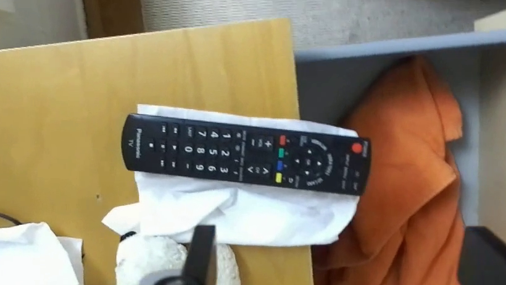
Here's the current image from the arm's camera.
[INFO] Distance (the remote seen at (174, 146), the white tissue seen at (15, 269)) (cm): 18.1
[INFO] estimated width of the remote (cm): 4.8
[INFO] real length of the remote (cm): 21.1
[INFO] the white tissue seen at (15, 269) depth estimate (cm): 40.4
